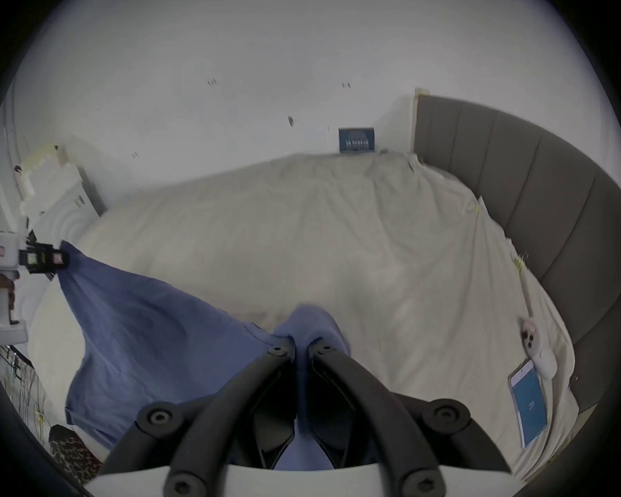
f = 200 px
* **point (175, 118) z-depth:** 0.71 m
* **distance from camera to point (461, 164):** 0.46 m
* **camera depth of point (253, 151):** 0.89 m
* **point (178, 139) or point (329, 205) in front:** point (329, 205)
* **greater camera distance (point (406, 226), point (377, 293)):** point (406, 226)
